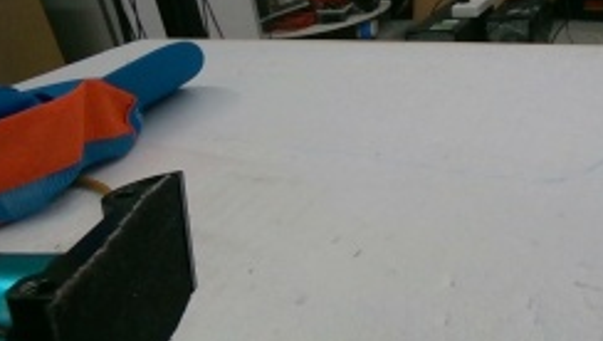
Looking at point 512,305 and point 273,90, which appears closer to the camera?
point 512,305

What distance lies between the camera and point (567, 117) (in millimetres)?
287

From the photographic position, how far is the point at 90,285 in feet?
0.222

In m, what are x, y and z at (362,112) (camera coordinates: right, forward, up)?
(0.040, 0.351, 0.038)

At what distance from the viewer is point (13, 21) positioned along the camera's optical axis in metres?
1.798

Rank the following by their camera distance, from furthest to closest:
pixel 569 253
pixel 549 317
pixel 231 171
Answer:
pixel 231 171, pixel 569 253, pixel 549 317

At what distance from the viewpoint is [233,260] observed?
230mm

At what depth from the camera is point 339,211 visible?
9.78 inches

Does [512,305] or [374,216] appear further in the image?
[374,216]

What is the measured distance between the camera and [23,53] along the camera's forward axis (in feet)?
6.005

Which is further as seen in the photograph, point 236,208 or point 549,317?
point 236,208

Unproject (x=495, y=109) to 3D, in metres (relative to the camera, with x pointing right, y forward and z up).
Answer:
(0.116, 0.312, 0.036)

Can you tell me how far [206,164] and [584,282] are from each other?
0.220m

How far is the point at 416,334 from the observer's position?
171mm

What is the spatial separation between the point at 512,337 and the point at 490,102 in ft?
0.638

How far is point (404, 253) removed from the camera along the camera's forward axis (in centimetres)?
21.0

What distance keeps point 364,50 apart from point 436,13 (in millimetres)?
1315

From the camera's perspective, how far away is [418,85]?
0.374 metres

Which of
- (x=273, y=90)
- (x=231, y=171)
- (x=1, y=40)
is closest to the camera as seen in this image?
(x=231, y=171)

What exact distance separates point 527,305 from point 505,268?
0.065 ft

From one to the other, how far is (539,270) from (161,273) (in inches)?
5.78

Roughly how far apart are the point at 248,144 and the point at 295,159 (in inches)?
1.78

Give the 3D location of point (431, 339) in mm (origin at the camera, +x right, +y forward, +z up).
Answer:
(42, 168, -54)
